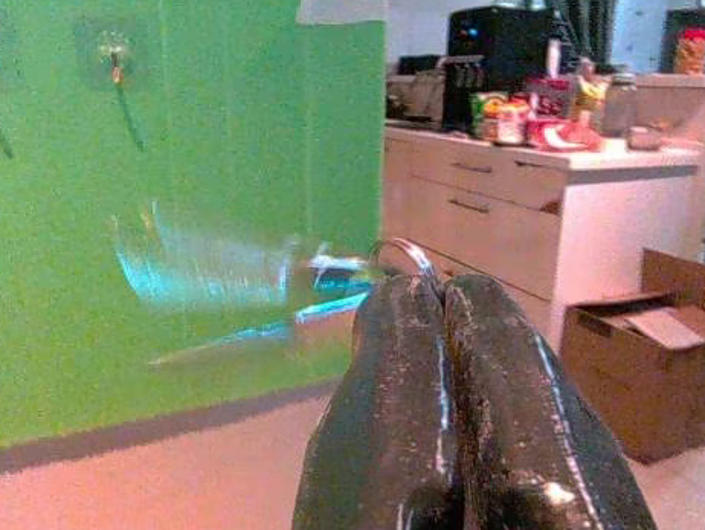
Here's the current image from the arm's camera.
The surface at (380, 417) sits 6.2 centimeters from the camera.
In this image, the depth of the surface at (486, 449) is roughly 6.2 centimeters.
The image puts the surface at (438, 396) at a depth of 6.6 centimeters.
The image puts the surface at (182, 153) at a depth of 51.4 centimeters.
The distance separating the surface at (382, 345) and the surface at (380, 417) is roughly 1.2 centimeters.
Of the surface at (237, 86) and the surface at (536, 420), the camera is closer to the surface at (536, 420).
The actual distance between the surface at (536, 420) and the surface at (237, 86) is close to 50.5 centimeters.
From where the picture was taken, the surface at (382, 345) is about 7.2 centimeters away.
